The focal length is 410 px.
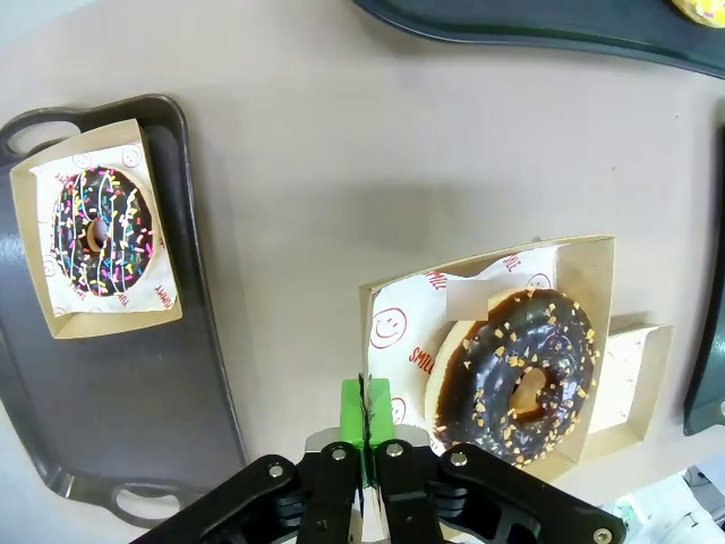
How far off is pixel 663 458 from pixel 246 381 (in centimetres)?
52.0

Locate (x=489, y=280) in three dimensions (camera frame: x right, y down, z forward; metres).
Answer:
(0.053, 0.001, 0.164)

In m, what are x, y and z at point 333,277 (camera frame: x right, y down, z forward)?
(-0.021, -0.001, 0.307)

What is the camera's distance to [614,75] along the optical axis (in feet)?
0.877

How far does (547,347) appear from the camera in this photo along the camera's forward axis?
160mm

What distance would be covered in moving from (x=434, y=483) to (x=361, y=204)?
227 mm

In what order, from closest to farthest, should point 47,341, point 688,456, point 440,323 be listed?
1. point 440,323
2. point 47,341
3. point 688,456

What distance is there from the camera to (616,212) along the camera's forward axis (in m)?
0.301

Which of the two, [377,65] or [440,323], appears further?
[377,65]

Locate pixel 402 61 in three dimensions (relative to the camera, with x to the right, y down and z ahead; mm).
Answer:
(29, -154, 264)

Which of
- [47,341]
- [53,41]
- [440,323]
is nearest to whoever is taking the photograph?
[440,323]

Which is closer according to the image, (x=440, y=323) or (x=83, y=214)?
(x=440, y=323)

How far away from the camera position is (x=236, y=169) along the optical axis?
0.281 meters

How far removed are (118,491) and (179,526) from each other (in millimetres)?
416

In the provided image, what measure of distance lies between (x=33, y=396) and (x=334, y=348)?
0.340 meters

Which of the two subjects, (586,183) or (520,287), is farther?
(586,183)

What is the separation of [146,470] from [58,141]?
32.8 centimetres

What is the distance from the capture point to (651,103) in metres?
0.274

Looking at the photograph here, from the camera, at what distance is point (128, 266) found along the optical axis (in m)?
0.249

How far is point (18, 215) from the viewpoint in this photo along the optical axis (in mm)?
240

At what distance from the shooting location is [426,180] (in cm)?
28.9

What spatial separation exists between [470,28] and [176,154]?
0.772 feet

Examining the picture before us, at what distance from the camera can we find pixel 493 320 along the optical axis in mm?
156
